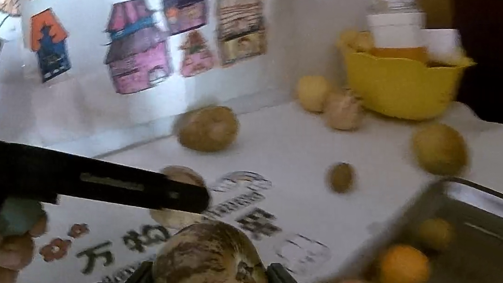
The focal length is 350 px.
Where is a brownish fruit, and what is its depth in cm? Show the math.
Position in the image: (206, 130)
Edge pixels: (177, 129), (238, 129)
Apparent span = 238 - 177 = 61 px
Real span ≈ 7.4 cm
Distance from the camera = focal length × real span / apparent span = 350 × 7.4 / 61 = 42.5 cm
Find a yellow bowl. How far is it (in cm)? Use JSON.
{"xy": [402, 88], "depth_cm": 38.9}
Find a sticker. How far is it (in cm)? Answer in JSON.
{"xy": [137, 59], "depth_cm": 38.4}
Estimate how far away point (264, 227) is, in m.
0.300
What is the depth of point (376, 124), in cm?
43.8
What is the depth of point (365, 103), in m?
0.457
